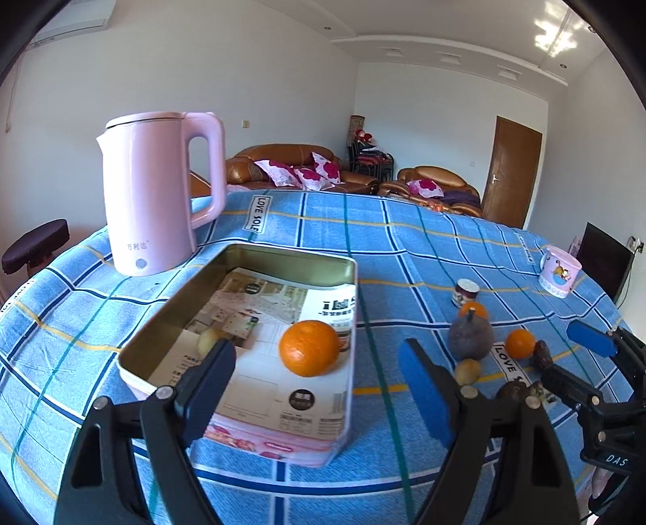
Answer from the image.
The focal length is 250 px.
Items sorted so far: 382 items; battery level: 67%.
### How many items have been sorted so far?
382 items

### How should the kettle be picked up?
By its handle, keeping it upright

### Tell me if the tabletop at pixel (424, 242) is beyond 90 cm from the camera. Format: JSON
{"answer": false}

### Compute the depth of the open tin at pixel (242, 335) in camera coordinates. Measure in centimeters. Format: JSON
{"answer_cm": 21.3}

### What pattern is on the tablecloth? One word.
Plaid

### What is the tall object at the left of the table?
A pink electric kettle

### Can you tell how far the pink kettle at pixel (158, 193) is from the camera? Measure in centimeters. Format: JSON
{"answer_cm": 25.4}

